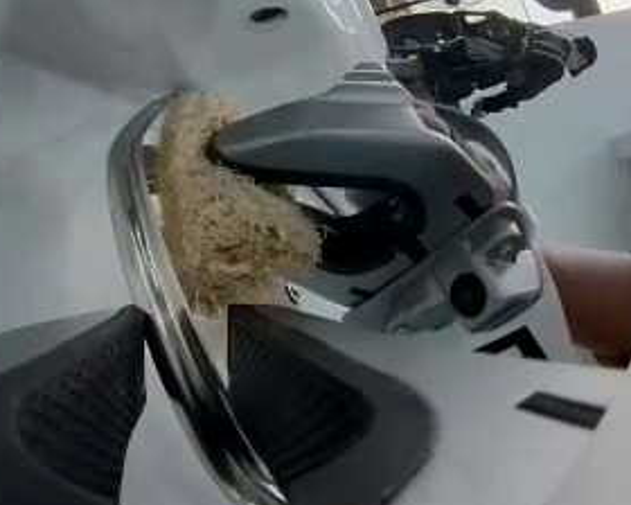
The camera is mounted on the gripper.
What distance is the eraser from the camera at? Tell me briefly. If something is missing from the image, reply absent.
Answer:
absent
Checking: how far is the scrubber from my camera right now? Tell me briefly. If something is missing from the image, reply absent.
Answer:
102 mm.
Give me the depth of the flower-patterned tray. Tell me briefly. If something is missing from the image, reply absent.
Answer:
absent
